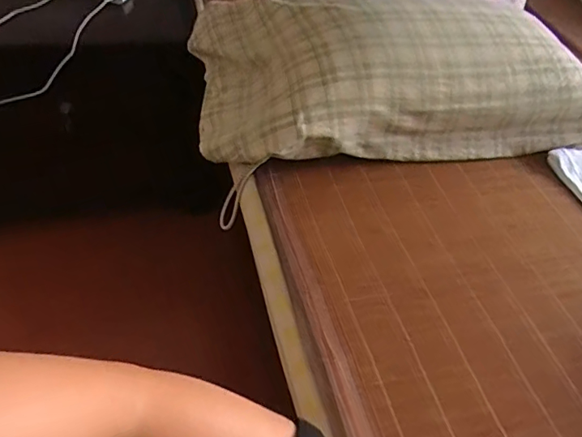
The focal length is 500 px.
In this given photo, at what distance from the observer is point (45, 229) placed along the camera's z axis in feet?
4.28

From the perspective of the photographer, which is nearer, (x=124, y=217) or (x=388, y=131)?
(x=388, y=131)

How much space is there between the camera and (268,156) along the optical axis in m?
0.65

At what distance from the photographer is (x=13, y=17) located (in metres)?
0.89

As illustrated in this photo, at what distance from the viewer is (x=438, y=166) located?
74.2 cm

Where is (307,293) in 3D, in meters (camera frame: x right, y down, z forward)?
(0.018, 0.084, 0.558)

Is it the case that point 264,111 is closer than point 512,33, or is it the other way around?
point 264,111

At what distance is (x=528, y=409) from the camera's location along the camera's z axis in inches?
19.85

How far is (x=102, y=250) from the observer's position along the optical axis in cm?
131.1

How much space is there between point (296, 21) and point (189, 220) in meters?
0.65

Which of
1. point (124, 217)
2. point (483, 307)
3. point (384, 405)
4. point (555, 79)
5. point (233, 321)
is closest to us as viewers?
point (384, 405)

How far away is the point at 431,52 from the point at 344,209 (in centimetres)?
27.4

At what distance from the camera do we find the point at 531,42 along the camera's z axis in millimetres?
769

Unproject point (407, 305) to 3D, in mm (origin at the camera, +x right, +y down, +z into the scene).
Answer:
(131, 97, 566)

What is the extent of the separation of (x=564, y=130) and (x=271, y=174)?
46.6cm

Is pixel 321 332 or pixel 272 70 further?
pixel 272 70

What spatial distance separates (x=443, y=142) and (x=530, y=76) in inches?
6.39

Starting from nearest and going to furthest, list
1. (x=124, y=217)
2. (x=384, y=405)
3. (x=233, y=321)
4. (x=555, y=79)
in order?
(x=384, y=405) < (x=555, y=79) < (x=124, y=217) < (x=233, y=321)

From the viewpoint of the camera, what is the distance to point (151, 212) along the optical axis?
125.6cm

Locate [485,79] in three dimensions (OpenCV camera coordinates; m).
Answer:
(0.280, -0.200, 0.719)

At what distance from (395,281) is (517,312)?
140 mm

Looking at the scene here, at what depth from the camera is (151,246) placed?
1306 mm

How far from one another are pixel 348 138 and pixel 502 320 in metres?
0.29
